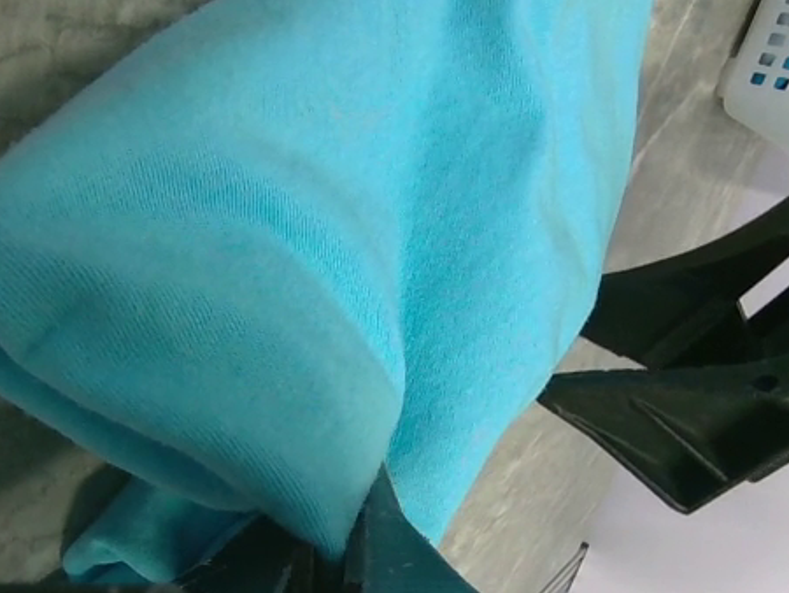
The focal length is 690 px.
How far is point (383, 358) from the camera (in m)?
0.130
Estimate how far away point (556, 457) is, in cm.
50.5
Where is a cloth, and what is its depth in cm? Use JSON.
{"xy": [293, 258], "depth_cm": 11.7}
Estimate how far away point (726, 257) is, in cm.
28.4
